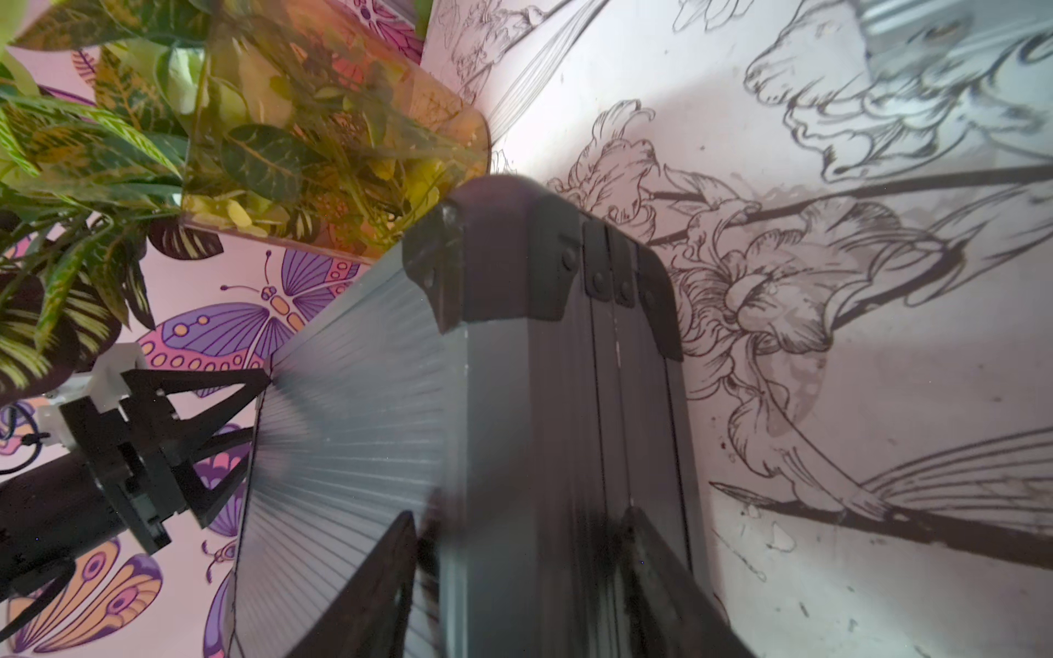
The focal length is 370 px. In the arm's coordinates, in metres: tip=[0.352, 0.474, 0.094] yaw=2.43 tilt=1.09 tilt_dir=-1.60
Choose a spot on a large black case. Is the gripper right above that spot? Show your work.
Large black case: pixel (477, 446)
Where the gripper would land: (519, 534)
Offset right in the image ≈ 0.012 m (measured in the arm's xy plane; from this camera angle, the point appears left of the landing spot)
Offset up in the image ≈ 0.021 m
Image right, in the arm's axes = (cos(yaw), sin(yaw)) = (cos(2.43), sin(2.43)) = (-0.757, 0.653)
Image up, in the arm's axes = (-sin(yaw), cos(yaw)) = (-0.653, -0.757)
Move = offset right × image right + offset up × image up = 0.012 × (-0.757, 0.653) + 0.021 × (-0.653, -0.757) = (-0.023, -0.008) m
Target = tip + move = (0.352, 0.474) + (-0.023, -0.008) = (0.329, 0.466) m
Distance to move = √((-0.023)² + (-0.008)²) = 0.024 m
Lined up (within 0.02 m)? 0.024 ≥ 0.02, so no
